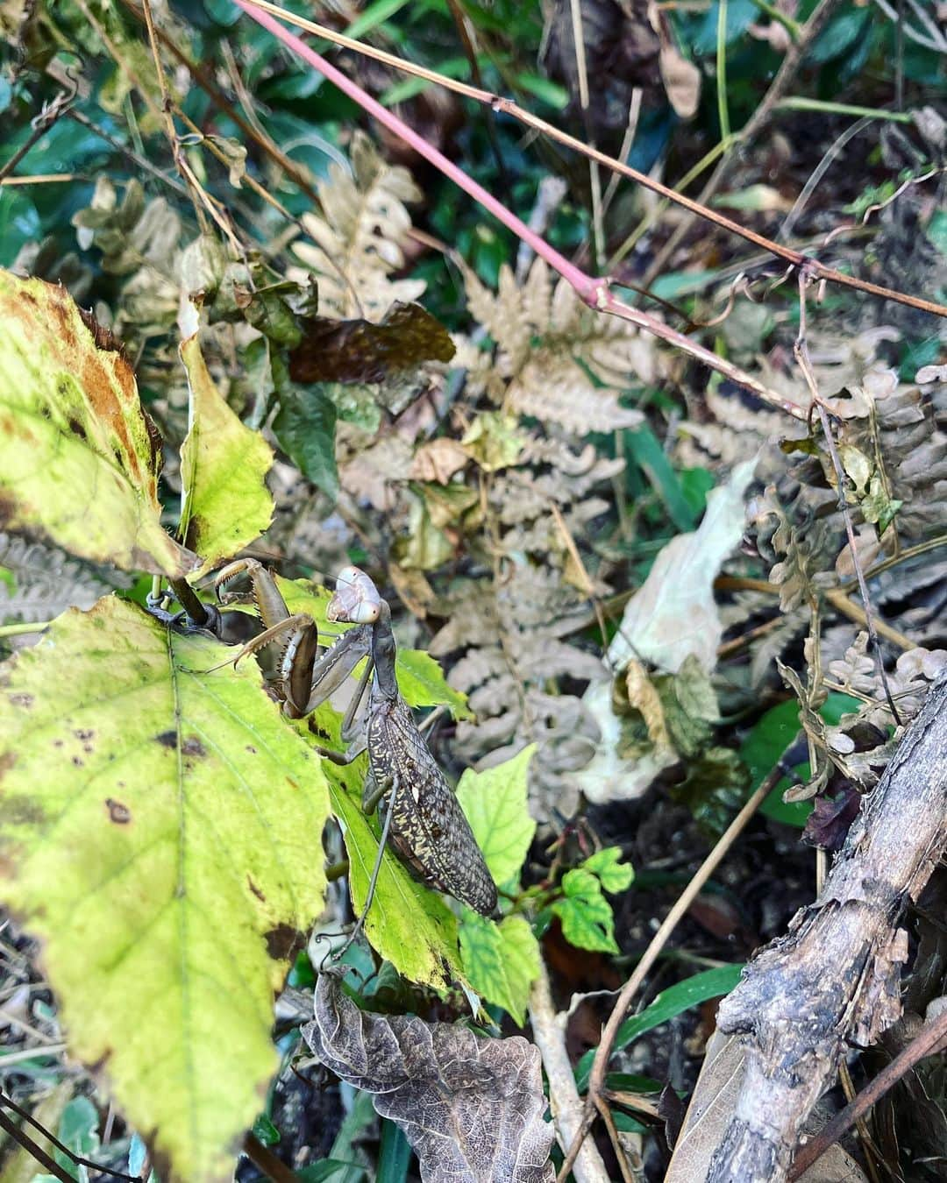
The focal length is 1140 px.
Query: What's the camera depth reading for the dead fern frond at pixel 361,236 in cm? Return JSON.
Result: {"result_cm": 25.0}
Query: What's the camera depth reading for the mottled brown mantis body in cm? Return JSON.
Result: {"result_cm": 18.8}
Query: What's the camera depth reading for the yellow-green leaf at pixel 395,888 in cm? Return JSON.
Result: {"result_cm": 17.0}
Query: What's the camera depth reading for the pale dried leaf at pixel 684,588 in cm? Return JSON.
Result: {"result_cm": 23.7}
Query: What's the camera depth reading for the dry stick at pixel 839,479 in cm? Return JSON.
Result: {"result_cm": 19.2}
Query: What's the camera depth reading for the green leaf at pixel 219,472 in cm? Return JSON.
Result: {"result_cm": 17.0}
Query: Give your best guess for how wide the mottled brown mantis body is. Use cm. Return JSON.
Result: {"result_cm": 1.5}
